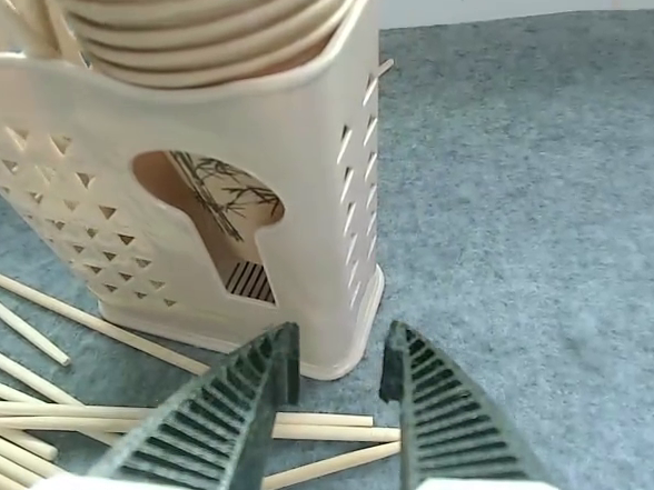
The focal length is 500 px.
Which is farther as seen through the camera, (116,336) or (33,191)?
(116,336)

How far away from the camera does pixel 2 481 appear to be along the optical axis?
0.211 meters

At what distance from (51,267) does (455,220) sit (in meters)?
0.232

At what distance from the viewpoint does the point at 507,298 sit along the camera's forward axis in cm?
25.1

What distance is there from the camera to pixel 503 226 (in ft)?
0.921

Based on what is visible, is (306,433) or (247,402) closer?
(247,402)

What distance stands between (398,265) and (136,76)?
180 millimetres

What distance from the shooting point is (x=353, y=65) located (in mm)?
132

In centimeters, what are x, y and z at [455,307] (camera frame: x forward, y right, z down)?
(25.0, 6.4, 3.1)

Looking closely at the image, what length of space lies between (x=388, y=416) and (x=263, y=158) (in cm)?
13.9

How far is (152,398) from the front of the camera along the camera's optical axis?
233mm

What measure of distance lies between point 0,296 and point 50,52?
205 millimetres

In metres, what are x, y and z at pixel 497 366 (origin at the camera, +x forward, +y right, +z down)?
(0.229, 0.078, 0.055)

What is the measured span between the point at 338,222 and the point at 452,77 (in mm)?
264

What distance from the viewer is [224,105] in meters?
0.116

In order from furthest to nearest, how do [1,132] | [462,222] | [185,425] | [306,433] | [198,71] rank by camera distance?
[462,222], [306,433], [1,132], [198,71], [185,425]

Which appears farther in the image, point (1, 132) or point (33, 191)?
point (33, 191)

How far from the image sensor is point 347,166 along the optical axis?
0.154m

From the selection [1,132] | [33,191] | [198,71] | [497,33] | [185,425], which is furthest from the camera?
[497,33]

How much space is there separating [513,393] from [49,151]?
202 millimetres

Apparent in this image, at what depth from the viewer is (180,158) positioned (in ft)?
0.477

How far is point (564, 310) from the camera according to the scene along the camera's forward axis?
24.4 centimetres

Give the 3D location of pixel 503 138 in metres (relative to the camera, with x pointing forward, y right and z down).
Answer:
(0.328, 0.115, -0.070)
